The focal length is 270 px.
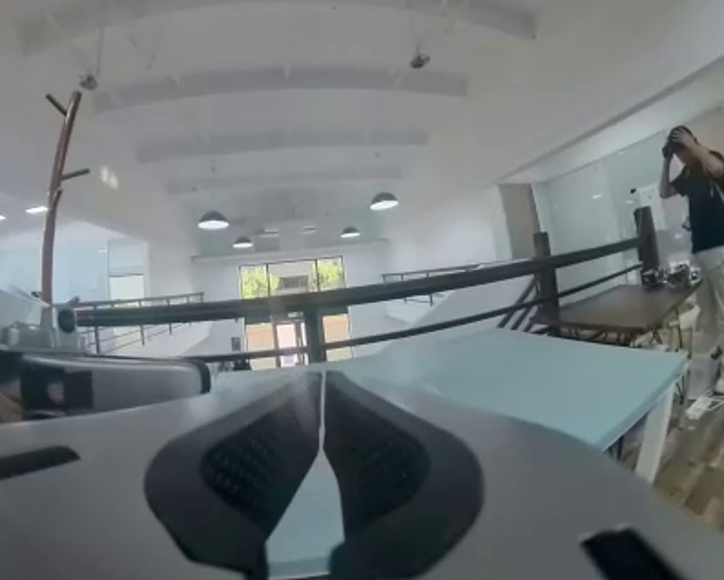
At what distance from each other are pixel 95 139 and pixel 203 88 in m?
1.917

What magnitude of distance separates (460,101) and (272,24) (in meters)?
3.102

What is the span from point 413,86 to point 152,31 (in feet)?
11.253

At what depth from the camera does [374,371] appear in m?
0.968

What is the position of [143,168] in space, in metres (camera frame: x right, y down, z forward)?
(-3.926, -2.054, 3.693)

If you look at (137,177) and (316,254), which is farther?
(316,254)

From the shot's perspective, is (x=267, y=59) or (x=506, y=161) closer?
(x=267, y=59)

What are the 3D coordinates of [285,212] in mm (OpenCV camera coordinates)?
(-1734, -1739, 5890)

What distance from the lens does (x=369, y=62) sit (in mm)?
2844

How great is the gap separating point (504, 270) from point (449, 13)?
270.9cm

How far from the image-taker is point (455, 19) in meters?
1.972

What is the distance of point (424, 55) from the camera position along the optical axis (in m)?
1.968

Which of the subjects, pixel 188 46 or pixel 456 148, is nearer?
pixel 188 46

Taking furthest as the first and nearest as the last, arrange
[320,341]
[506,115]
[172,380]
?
[506,115]
[320,341]
[172,380]

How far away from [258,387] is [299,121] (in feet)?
15.483

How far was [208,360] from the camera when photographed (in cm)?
109.3

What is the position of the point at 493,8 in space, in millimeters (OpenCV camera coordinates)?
(1577, -2944, 1931)

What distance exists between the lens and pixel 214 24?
176.6 centimetres

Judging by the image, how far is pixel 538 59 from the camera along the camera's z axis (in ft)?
7.554

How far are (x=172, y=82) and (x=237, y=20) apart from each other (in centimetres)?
132.9

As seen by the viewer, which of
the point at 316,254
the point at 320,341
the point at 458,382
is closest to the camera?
the point at 458,382

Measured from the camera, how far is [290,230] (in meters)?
6.212

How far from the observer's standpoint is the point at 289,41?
227.9cm
